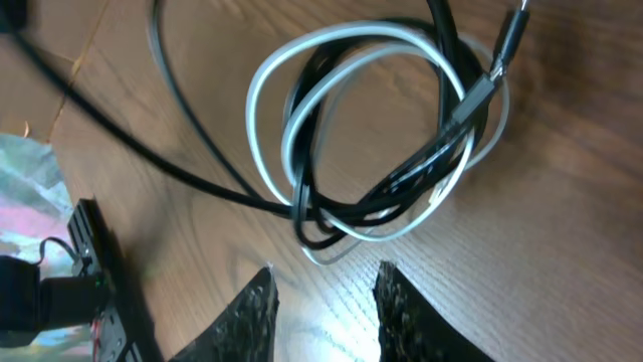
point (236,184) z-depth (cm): 35.6
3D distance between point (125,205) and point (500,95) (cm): 51.4
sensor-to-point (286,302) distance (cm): 28.9
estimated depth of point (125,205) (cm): 49.8
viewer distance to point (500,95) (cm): 21.9
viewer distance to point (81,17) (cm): 70.9
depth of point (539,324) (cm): 18.5
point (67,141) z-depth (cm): 70.5
